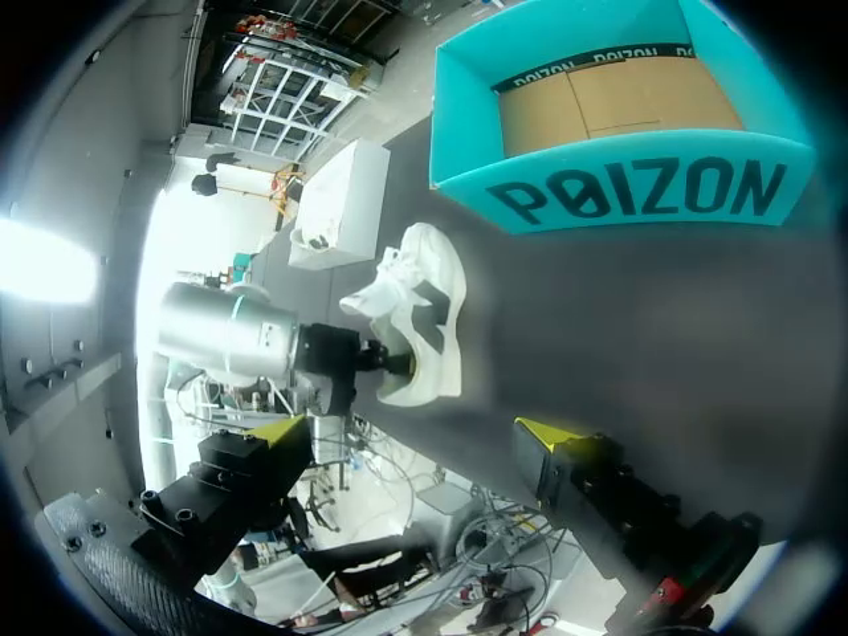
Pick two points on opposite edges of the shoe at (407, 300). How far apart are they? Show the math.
Physical size: about 24.1 cm
Edges: (386, 249), (446, 395)
Apparent size = sqrt((446 - 386)^2 + (395 - 249)^2) = 158 px
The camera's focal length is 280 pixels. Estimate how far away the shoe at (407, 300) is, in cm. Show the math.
Distance from the camera = focal length * physical size / apparent size = 280 * 24.1 / 158 = 42.7 cm
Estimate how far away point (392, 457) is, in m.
1.74
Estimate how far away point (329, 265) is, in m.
0.78
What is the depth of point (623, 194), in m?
0.18
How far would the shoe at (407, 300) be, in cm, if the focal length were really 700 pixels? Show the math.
Distance from the camera = focal length * physical size / apparent size = 700 * 24.1 / 158 = 106.8 cm
